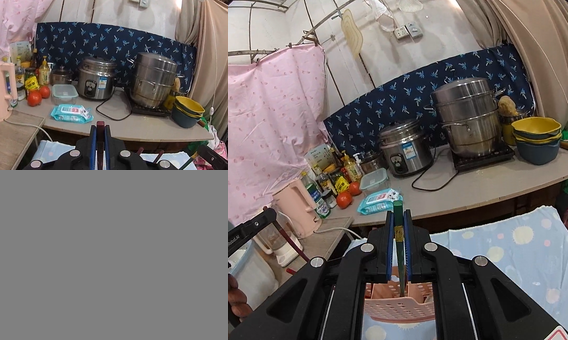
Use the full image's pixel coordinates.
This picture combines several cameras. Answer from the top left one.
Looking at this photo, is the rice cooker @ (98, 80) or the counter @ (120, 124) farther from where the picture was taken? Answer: The rice cooker.
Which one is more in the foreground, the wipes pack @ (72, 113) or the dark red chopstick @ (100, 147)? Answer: The dark red chopstick.
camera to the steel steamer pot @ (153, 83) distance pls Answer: 665 millimetres.
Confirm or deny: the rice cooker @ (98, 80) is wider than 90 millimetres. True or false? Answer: True.
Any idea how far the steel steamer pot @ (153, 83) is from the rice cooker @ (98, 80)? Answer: 324 millimetres.
